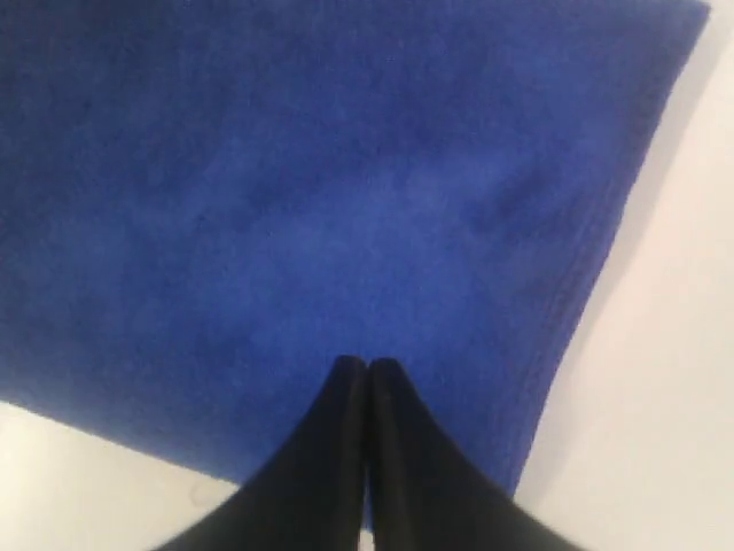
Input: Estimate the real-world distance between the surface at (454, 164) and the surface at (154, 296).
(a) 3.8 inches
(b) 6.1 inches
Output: a
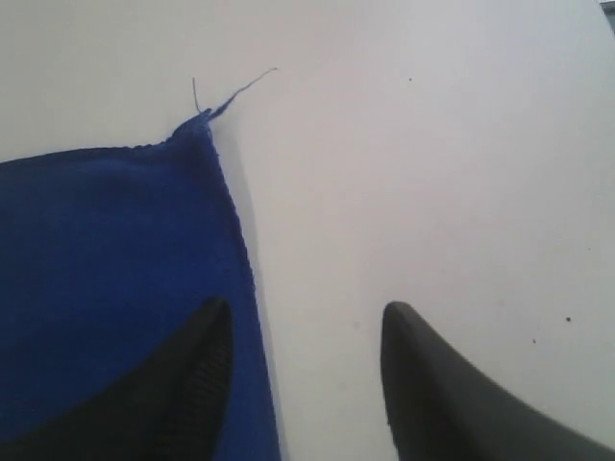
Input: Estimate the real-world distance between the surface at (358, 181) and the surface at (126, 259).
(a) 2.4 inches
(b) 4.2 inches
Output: b
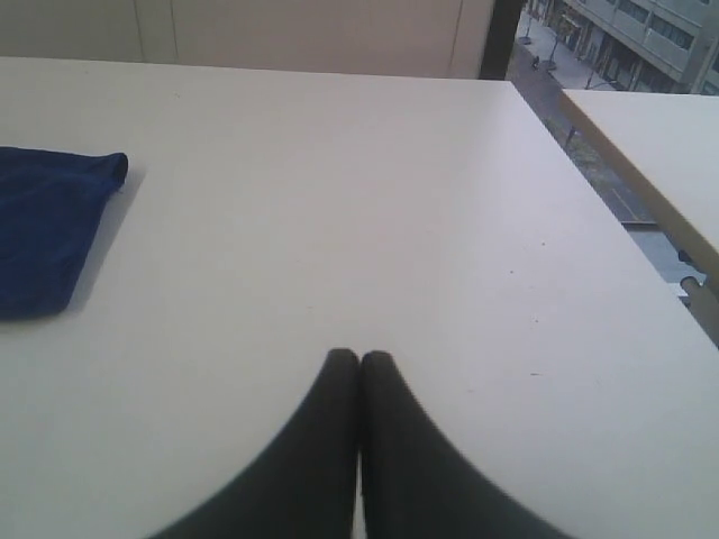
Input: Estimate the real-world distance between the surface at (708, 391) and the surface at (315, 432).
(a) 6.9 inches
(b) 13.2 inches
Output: b
